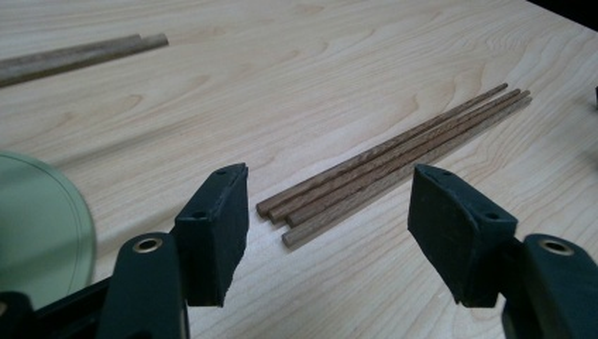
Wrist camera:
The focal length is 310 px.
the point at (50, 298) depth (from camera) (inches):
4.8
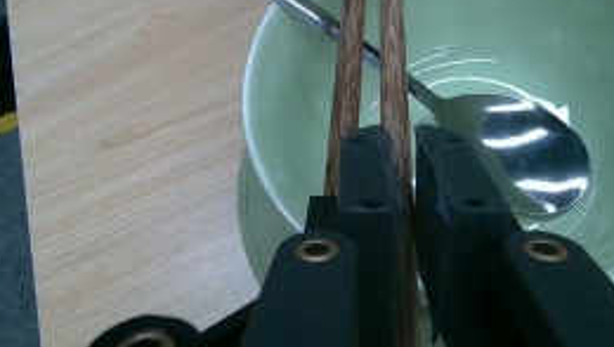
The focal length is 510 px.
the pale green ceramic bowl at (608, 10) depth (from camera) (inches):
5.6
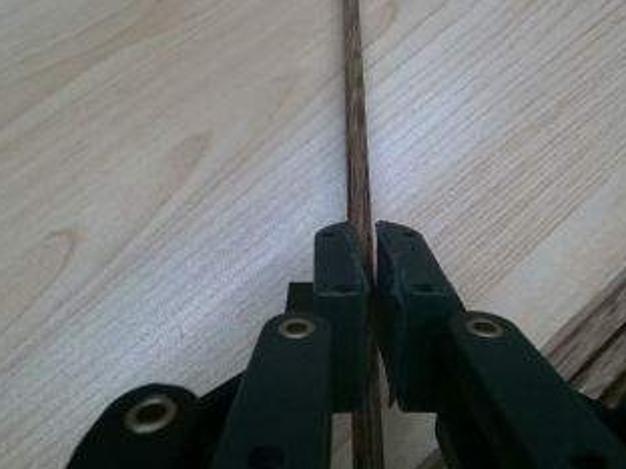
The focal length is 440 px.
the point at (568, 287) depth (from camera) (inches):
4.6
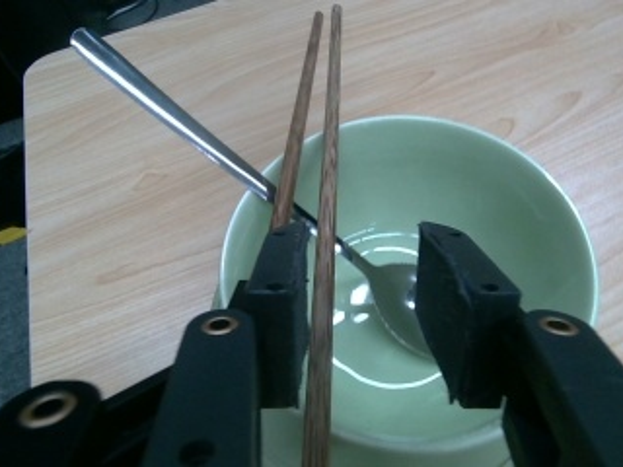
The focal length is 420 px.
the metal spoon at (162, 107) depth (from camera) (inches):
5.7
